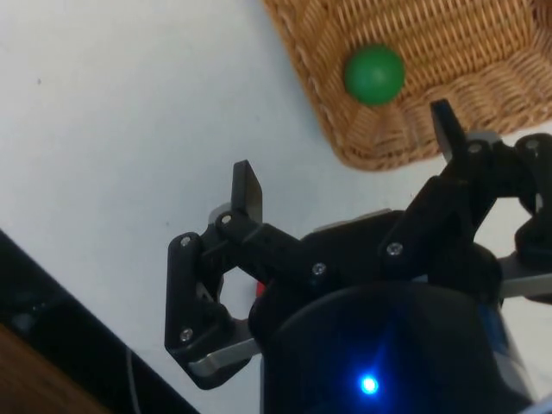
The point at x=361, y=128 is 0.041 meters above the tabletop.
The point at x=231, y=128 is 0.000 meters above the tabletop.
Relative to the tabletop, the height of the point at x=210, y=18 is 0.000 meters.
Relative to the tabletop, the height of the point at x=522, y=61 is 0.023 meters.
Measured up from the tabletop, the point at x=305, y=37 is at 0.053 meters.
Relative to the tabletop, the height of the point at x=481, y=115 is 0.052 meters.
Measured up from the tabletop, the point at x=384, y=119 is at 0.027 meters.
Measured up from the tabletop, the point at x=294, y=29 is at 0.060 meters.
